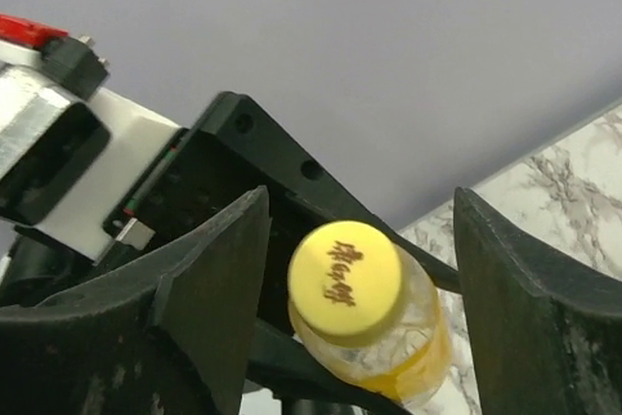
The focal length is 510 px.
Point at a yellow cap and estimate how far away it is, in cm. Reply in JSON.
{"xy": [345, 266], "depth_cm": 12.5}
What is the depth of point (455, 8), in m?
0.643
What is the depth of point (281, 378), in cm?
18.1
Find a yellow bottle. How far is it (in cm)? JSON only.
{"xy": [366, 308], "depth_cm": 12.0}
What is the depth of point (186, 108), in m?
0.587
